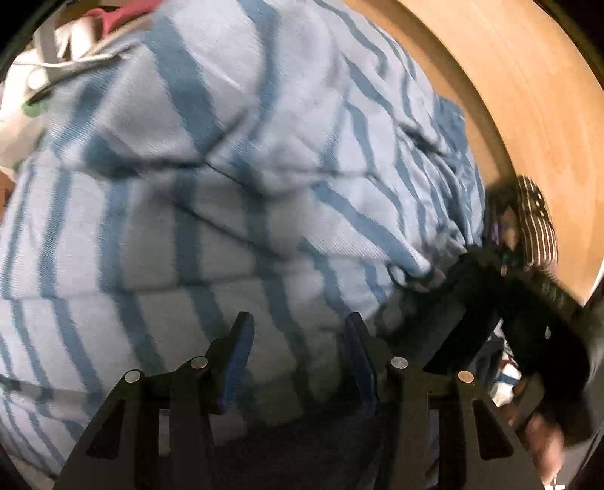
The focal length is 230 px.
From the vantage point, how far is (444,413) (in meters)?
0.055

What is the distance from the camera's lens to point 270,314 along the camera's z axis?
0.128 m

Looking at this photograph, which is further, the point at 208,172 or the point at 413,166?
the point at 413,166

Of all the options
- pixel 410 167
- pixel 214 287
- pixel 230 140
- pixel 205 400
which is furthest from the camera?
pixel 410 167

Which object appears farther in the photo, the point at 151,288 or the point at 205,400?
the point at 151,288

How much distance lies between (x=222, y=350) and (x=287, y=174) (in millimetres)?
90

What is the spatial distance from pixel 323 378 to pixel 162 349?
9.9 cm

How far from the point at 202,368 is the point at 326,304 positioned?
0.300 feet

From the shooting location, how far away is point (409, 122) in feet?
0.572

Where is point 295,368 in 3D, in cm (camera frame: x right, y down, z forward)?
(-0.2, 6.7, 12.9)

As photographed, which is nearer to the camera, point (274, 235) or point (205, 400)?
point (205, 400)

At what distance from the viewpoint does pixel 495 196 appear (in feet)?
1.212

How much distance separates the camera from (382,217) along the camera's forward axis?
144 mm

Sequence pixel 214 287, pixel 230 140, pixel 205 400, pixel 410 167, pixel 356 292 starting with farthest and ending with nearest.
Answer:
pixel 410 167 → pixel 356 292 → pixel 214 287 → pixel 230 140 → pixel 205 400

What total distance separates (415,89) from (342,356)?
0.860ft

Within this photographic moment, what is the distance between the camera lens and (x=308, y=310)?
0.458 feet

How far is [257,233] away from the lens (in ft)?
0.388

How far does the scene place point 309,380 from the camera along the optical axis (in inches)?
5.19

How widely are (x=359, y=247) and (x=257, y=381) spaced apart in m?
0.099

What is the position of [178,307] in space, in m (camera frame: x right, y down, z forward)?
(-0.060, 0.025, 0.103)

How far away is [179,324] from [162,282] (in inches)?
0.88

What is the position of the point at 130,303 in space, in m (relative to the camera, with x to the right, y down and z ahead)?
(-0.082, 0.023, 0.090)

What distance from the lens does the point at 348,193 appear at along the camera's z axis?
137mm
